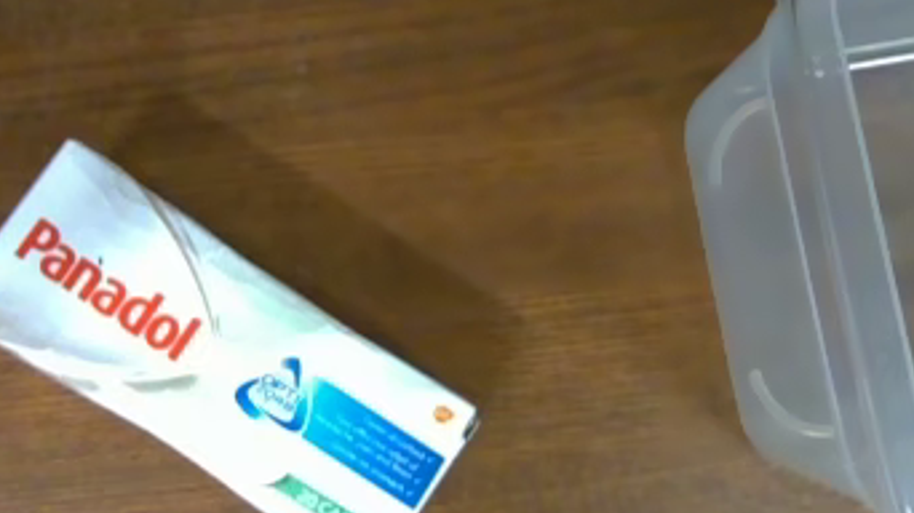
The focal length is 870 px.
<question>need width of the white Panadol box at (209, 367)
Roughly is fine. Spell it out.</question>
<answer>Five centimetres</answer>
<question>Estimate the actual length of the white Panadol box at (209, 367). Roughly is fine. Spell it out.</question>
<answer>Twelve centimetres</answer>
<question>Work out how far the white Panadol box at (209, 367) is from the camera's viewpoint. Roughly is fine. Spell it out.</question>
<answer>Twenty centimetres</answer>
